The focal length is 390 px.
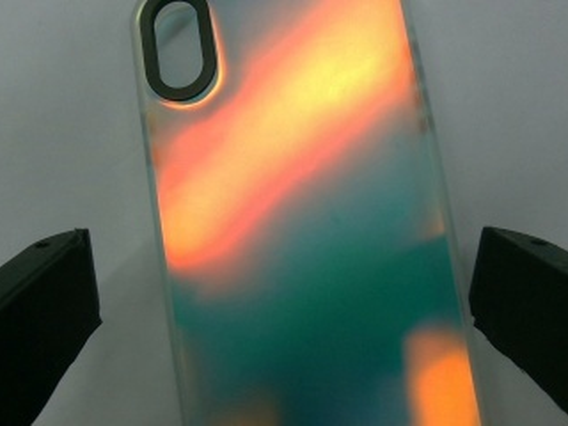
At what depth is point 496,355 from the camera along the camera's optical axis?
0.337ft

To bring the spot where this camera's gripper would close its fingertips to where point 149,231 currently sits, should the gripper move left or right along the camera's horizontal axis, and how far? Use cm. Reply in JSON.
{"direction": "left", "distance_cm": 4.0}

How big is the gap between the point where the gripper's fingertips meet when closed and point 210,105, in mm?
46

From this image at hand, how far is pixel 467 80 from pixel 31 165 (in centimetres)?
13.4

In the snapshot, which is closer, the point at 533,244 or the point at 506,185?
the point at 533,244

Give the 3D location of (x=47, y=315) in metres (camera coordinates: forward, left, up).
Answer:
(0.067, 0.044, -0.019)

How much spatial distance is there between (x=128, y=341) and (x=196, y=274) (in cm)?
2.9

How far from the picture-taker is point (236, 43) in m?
0.12

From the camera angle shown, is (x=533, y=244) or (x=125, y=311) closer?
(x=533, y=244)

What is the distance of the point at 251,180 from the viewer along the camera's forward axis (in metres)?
0.11

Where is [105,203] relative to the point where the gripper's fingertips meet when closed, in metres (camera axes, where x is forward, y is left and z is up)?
(0.000, 0.055, 0.011)

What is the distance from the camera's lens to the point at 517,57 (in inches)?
4.44

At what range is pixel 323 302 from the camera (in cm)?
10.0

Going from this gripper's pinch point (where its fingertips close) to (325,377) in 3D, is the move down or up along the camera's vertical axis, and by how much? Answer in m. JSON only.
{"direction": "down", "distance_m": 0.032}

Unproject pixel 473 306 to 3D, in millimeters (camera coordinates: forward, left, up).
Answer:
(90, -42, -21)

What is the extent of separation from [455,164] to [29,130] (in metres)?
0.13

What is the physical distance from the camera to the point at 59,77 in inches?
4.62

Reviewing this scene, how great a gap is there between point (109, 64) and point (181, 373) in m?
0.10

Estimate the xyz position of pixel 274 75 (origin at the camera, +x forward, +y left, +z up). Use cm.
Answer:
(11.4, 0.3, 4.1)

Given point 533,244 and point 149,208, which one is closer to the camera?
point 533,244

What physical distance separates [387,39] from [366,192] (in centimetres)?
4.5

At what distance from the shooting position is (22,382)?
0.06 metres

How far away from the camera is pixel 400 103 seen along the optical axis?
0.369 ft

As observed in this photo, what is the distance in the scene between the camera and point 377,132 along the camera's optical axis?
112 mm

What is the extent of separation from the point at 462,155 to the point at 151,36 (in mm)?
98
